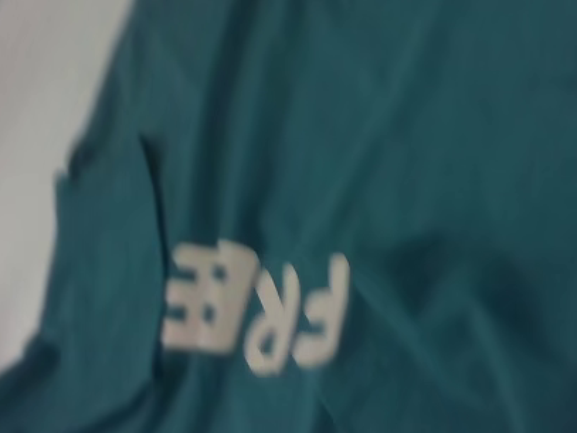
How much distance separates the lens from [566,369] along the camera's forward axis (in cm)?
26.3

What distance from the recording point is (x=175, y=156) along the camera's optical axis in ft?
1.71

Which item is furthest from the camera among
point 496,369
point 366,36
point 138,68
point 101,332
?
point 138,68

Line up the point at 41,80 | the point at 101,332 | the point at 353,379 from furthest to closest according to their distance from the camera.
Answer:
the point at 41,80
the point at 101,332
the point at 353,379

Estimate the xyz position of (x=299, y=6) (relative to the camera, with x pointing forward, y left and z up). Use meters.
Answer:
(0.472, -0.006, 0.115)

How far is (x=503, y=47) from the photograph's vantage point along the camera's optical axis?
342 mm

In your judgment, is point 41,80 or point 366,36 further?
point 41,80

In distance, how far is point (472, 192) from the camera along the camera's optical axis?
0.33 m

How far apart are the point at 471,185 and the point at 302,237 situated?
0.321 feet

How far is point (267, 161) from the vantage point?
44.4cm

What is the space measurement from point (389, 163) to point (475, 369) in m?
0.11

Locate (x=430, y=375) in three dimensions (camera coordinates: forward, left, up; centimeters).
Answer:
(31.0, -5.2, -5.8)

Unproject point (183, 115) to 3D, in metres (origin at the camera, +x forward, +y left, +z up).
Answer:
(0.531, 0.064, 0.062)

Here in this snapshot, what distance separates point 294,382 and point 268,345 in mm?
28

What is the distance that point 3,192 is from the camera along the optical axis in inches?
29.33

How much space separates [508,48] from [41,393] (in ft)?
1.15

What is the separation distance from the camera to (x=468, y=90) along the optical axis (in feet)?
1.14

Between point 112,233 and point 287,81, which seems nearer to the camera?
point 287,81

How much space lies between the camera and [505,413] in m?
0.28

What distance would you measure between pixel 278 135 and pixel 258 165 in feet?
0.06

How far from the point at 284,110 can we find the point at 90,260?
183mm

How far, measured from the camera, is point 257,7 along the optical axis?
507 millimetres
